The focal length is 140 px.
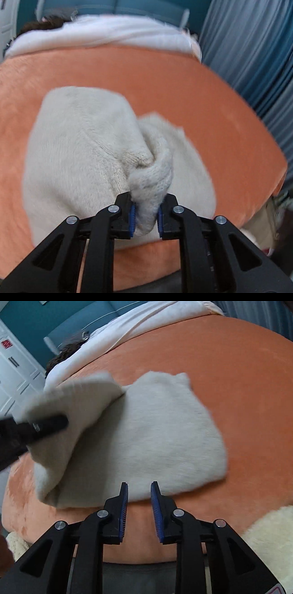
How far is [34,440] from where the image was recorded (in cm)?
10.6

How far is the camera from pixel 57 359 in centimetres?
86.7

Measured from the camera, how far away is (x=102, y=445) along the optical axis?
8.20 inches

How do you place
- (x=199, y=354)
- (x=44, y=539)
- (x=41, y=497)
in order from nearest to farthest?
1. (x=44, y=539)
2. (x=41, y=497)
3. (x=199, y=354)

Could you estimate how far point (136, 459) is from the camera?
0.573 ft

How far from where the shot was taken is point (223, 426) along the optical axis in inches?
6.88

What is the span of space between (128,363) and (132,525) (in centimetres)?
51.0

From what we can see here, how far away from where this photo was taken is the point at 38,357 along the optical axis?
131.8 cm

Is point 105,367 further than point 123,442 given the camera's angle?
Yes

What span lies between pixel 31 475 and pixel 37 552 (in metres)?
0.420

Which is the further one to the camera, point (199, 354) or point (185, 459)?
point (199, 354)

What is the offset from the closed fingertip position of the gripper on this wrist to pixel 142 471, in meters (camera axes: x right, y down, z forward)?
(0.002, -0.012, 0.039)

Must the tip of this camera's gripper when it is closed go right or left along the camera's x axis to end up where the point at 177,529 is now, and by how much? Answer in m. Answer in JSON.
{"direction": "right", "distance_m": 0.026}

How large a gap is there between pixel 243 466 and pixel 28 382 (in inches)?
86.82

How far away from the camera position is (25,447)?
0.347ft

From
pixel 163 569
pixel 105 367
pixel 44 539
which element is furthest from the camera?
pixel 105 367

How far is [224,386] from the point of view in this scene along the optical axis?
213mm

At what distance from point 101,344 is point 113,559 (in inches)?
42.87

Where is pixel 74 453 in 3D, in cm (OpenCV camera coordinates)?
(-12.4, 0.9, 22.1)

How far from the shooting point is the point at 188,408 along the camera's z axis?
183mm

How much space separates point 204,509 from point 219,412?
142 mm

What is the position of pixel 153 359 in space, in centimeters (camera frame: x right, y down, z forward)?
(2.6, -28.4, 39.0)

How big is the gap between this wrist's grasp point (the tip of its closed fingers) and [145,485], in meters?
0.031

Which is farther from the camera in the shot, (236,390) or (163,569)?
(236,390)

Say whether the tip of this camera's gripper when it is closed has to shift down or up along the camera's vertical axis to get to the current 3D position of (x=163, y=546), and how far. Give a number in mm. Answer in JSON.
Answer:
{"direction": "down", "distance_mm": 67}

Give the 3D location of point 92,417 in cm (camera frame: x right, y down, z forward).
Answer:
(-8.5, -4.8, 20.9)

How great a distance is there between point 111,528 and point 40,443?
131 millimetres
